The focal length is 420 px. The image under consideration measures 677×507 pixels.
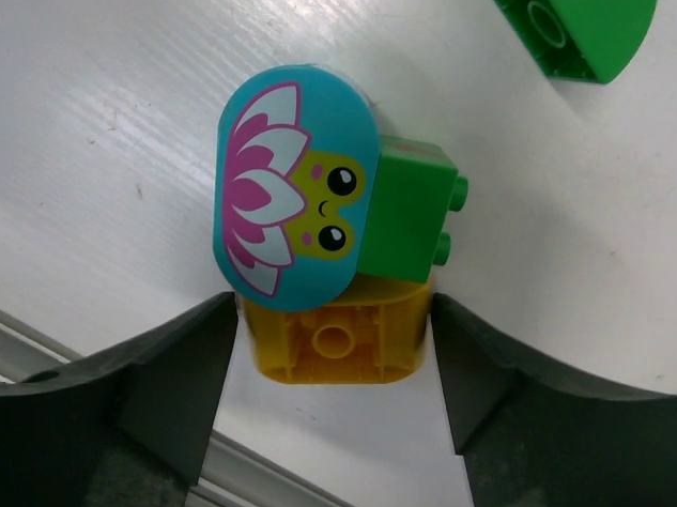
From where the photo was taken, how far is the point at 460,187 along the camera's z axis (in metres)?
0.105

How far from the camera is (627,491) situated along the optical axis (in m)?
0.049

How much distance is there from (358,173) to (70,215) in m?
0.105

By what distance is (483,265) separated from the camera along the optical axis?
14.2 cm

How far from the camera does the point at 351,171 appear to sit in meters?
0.099

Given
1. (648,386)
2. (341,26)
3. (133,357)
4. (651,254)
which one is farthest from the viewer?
(648,386)

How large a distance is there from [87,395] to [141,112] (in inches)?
3.53

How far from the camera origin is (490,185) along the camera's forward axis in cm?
13.0

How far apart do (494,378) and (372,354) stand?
5.4cm

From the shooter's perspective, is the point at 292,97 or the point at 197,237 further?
the point at 197,237

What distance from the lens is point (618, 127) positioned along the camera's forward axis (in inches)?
4.77

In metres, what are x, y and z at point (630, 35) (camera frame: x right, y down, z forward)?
(0.060, -0.045, 0.084)

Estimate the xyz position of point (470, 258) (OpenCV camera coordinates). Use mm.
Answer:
(45, 2, 141)

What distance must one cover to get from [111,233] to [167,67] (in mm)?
59

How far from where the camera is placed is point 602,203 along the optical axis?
0.131 meters

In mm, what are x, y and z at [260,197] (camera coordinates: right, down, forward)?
(-19, -14, 103)

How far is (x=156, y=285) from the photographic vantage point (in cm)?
15.2

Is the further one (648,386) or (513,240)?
(648,386)

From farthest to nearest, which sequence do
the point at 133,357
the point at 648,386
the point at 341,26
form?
1. the point at 648,386
2. the point at 341,26
3. the point at 133,357

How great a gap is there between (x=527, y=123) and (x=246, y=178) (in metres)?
0.083

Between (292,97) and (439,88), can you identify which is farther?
(439,88)

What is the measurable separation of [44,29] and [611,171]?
0.172m

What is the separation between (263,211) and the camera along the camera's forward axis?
0.105m
